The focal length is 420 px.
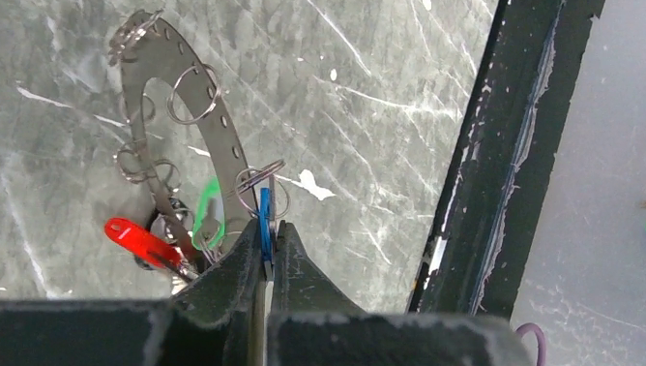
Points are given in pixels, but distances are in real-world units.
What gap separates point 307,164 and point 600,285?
39.8cm

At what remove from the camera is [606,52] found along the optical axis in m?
0.46

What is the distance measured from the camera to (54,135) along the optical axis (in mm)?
228

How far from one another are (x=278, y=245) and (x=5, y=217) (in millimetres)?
197

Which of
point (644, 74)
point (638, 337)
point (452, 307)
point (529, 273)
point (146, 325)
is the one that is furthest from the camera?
point (638, 337)

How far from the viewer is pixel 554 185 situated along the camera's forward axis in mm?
438

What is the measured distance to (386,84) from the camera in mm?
333

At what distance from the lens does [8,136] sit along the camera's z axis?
21.7 cm

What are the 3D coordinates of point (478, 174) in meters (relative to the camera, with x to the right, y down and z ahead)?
(0.140, -0.008, 0.389)

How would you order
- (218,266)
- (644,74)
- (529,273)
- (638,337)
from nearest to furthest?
(218,266), (529,273), (644,74), (638,337)

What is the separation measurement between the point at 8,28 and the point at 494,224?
40.1 cm

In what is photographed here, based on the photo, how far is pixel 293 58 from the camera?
0.29 meters

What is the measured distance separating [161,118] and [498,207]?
0.31 m

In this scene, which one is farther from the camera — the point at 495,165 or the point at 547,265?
the point at 547,265

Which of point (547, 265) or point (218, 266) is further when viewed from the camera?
point (547, 265)

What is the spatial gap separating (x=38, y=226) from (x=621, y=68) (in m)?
0.56

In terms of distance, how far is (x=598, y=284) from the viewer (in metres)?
0.49

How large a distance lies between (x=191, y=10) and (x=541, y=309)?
0.43 m

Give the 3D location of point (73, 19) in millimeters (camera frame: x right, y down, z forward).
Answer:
(-143, -94, 227)

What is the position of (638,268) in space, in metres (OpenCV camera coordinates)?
(0.380, 0.103, 0.530)

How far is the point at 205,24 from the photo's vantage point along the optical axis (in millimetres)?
262

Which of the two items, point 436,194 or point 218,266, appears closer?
point 218,266

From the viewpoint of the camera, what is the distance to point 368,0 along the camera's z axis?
317mm
